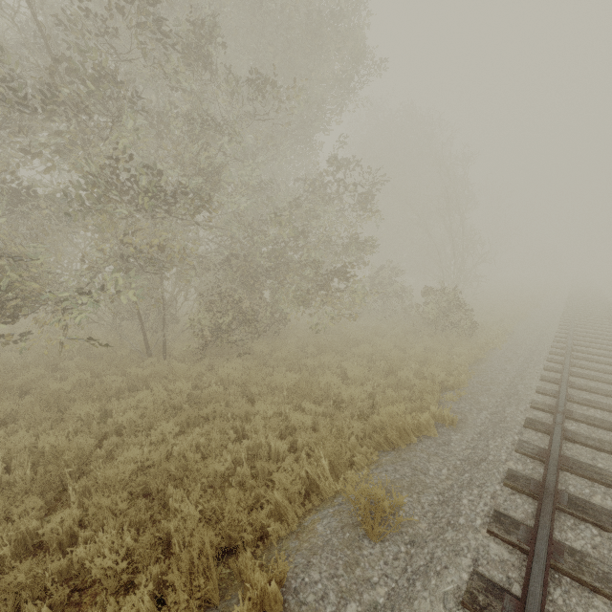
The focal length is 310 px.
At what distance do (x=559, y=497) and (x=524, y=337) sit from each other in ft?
34.9

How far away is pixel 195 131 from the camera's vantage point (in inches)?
308

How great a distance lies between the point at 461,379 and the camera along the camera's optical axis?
7875 millimetres

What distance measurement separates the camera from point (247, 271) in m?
11.1

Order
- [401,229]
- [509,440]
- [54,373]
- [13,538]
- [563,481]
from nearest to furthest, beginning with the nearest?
[13,538]
[563,481]
[509,440]
[54,373]
[401,229]

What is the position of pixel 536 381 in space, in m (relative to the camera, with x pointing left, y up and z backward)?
(-5.93, -1.93, -7.86)

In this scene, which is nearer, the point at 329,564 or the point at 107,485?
the point at 329,564

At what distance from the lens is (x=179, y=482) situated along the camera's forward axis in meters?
4.77

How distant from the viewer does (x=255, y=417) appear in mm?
6230

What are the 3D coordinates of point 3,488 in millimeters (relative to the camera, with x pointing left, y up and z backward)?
(4748, -2858, -4801)

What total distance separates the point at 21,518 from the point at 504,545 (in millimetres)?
5729

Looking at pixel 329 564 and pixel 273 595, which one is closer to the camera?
pixel 273 595

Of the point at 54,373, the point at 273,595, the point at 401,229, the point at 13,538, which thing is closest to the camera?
the point at 273,595

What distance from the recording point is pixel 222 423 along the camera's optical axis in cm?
607

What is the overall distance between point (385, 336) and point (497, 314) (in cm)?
890

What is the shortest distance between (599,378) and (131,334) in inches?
591

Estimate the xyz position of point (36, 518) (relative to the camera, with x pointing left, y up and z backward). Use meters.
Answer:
(3.54, -2.80, -4.03)

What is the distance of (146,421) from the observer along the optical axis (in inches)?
241

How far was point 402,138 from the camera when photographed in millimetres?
27953

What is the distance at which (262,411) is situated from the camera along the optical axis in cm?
637

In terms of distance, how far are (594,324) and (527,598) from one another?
55.7ft

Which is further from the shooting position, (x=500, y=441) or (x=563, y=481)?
(x=500, y=441)

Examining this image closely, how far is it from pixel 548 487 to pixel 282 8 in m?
13.2
